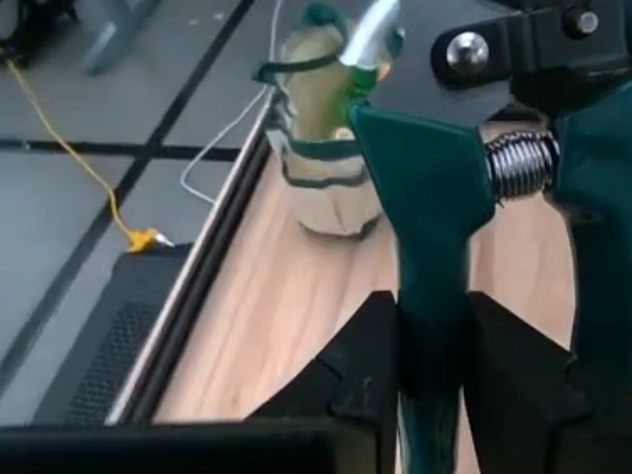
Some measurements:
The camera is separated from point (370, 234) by 538 mm.
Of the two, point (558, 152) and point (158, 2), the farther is point (158, 2).
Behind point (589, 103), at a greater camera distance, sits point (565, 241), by 397 mm.
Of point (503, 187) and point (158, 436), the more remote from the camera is point (503, 187).
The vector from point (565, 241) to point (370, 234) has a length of 185 mm.
